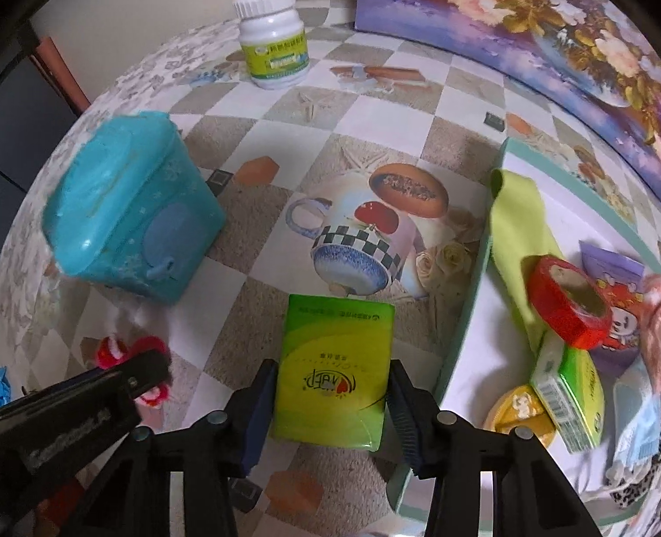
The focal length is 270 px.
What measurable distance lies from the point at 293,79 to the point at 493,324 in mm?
258

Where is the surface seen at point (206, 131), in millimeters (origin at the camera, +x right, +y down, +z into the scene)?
(-110, -125, 203)

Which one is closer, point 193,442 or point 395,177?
point 193,442

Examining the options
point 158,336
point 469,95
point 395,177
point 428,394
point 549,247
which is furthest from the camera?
point 469,95

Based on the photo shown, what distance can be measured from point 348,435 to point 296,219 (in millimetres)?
122

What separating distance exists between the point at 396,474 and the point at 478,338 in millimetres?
83

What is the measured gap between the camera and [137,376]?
95 millimetres

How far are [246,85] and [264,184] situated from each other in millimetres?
152

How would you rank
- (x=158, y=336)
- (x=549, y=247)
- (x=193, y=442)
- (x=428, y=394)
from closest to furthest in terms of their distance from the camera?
(x=193, y=442) < (x=428, y=394) < (x=549, y=247) < (x=158, y=336)

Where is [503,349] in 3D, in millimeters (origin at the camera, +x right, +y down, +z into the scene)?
(98, 43, 125)

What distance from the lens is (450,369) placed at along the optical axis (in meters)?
0.102

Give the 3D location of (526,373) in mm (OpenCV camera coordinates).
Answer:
(114, 57, 118)

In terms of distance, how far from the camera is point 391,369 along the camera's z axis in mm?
104

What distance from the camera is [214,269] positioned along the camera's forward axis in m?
0.155

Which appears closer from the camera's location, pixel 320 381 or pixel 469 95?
pixel 320 381

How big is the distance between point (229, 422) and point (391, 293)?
0.104 m

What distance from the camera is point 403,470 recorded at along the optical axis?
94mm

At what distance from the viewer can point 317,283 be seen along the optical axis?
0.487 ft

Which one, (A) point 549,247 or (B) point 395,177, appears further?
(B) point 395,177

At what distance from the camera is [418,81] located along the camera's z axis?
0.701ft

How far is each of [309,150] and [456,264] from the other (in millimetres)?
126

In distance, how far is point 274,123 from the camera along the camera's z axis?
198 millimetres

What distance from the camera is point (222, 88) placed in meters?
0.231
